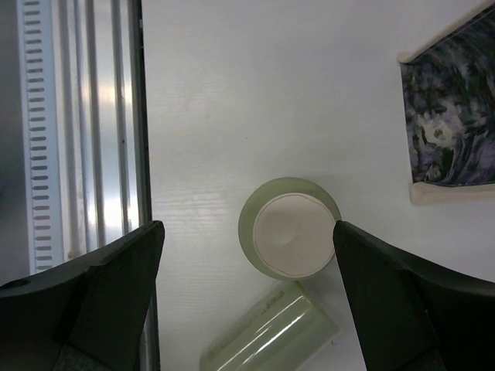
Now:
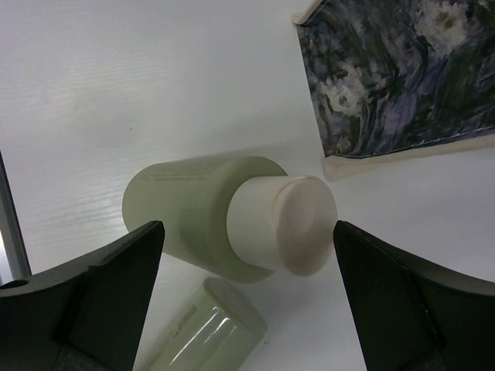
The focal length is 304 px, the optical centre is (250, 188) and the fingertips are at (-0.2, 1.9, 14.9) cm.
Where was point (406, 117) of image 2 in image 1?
out of view
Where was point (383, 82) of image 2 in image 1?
[482, 120]
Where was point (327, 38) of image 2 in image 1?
[430, 76]
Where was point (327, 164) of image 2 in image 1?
[414, 189]
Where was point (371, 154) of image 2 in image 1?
[463, 184]
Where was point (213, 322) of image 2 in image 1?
[297, 308]
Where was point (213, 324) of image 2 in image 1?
[297, 311]
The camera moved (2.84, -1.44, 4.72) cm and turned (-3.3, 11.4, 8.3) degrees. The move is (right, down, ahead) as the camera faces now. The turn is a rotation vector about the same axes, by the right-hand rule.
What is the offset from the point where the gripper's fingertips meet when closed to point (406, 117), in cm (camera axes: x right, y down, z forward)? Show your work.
Match in image 1: out of view, so can't triangulate
Depth ≈ 19.5 cm
Right of the camera = (x - centre x) × depth / focal length = (406 - 250) × 19.5 / 304 = 10.0 cm
Down from the camera = (y - centre y) × depth / focal length = (117 - 188) × 19.5 / 304 = -4.6 cm
From the fingertips = (right, down, depth) - fingertips = (10.0, -4.6, 19.5) - (-0.2, 1.9, 14.9) = (10.2, -6.5, 4.6) cm
Between the fingers? no
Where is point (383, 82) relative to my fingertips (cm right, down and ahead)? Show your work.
Match in image 1: (482, 120)
Lens distortion: small
Without the rotation = (482, 120) rotated by (3.3, -11.4, -8.3) degrees = (389, 85)
Parallax in x = 389 - 383 = 6 px, too small to triangulate
Depth ≈ 22.8 cm
Right of the camera ≈ 10.1 cm
Down from the camera ≈ -8.1 cm
From the fingertips = (right, down, depth) - fingertips = (10.1, -8.1, 22.8) - (-0.2, 1.9, 14.9) = (10.3, -10.0, 7.9) cm
Between the fingers? no
